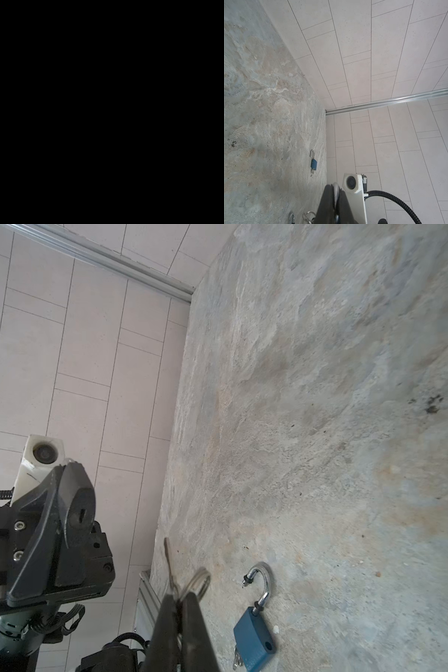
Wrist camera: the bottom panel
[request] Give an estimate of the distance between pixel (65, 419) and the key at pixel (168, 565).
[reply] 41.4 cm.
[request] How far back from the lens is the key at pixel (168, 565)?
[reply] 50.3 cm.
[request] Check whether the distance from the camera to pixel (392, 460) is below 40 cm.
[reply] Yes.
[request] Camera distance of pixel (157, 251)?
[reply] 61.0 cm.
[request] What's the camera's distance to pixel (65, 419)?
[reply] 56.7 cm.
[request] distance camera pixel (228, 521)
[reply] 35.6 cm.
